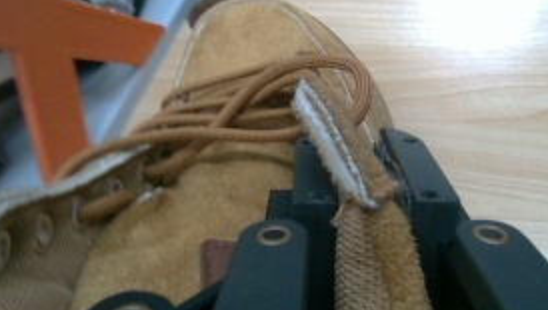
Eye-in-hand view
[request] How far from the camera would you say the point at (x=411, y=155) is in inches?
[reply] 3.7
[request] The point at (x=477, y=143) — depth in inches?
[reply] 9.0
[request] Tell me the distance from the viewpoint to the point at (x=481, y=47). Measure in inches.
[reply] 10.3
[request] what is distance of the point at (x=353, y=235) to the camera
Measure in inches.
[reply] 3.0
[request] The point at (x=257, y=261) — depth in inches?
[reply] 2.7
